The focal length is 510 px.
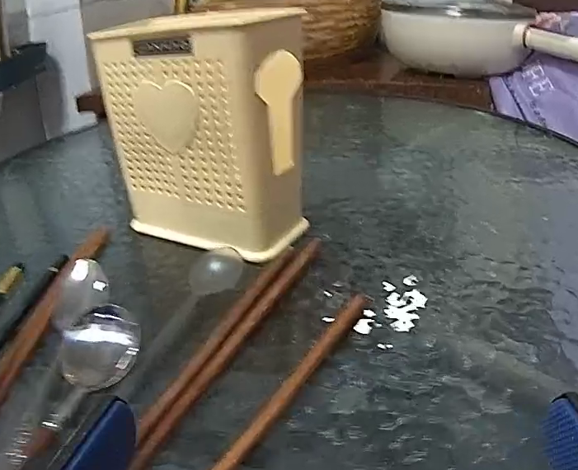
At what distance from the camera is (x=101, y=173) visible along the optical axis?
52.8 cm

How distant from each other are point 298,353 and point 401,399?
61 mm

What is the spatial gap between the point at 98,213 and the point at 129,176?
0.084m

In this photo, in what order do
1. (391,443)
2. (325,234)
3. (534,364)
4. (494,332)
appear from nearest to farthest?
(391,443)
(534,364)
(494,332)
(325,234)

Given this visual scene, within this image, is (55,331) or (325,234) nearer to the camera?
(55,331)

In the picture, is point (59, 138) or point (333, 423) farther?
point (59, 138)

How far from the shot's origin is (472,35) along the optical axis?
730 millimetres

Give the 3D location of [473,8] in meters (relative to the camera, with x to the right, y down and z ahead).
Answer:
(0.291, -0.371, 0.725)

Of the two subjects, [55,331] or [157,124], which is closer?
[55,331]

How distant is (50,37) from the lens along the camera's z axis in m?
0.982

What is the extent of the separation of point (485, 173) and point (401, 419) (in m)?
0.304

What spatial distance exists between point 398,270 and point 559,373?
125 millimetres

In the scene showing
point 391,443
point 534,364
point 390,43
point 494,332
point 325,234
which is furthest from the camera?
point 390,43

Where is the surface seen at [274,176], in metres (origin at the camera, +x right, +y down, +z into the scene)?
(-0.010, -0.037, 0.325)

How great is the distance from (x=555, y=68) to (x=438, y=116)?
279 millimetres

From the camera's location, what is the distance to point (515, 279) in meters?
0.296

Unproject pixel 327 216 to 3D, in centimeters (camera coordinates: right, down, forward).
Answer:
(3.0, -1.4, 39.2)

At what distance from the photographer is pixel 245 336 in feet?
0.876

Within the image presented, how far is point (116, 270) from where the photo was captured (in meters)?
0.348

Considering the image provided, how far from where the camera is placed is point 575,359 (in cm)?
22.9

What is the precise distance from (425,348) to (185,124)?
197 millimetres

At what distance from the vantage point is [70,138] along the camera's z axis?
0.675 m

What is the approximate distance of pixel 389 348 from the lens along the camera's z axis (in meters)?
0.254
